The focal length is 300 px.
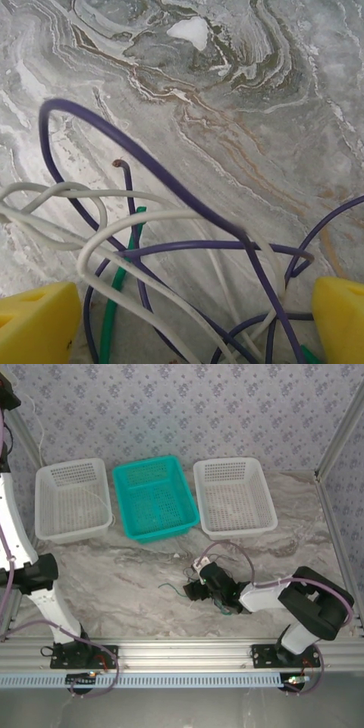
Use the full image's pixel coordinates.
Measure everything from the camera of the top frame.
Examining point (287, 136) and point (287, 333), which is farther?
point (287, 136)

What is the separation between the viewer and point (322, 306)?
0.285 feet

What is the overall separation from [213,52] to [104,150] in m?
0.067

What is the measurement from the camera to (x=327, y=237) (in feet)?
0.336

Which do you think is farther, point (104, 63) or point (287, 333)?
point (104, 63)

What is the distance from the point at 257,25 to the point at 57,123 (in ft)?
0.339

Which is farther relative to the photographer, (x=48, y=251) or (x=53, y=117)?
(x=53, y=117)

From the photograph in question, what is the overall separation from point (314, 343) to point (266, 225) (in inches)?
1.57

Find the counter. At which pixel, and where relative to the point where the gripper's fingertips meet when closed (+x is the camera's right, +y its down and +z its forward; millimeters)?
(252, 91), offset (26, -75, 33)

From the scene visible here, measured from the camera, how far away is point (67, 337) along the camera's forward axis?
0.291ft

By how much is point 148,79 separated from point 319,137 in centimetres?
7.8

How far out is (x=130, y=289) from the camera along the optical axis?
10.2 centimetres

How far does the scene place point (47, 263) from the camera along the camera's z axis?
10.8cm

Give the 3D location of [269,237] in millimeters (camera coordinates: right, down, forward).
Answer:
(31, 20, 104)

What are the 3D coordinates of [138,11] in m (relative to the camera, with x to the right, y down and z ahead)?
(-0.022, -0.086, 0.149)

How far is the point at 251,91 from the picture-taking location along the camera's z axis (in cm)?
12.7

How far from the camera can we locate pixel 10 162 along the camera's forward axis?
125mm

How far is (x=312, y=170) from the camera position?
11.2 cm
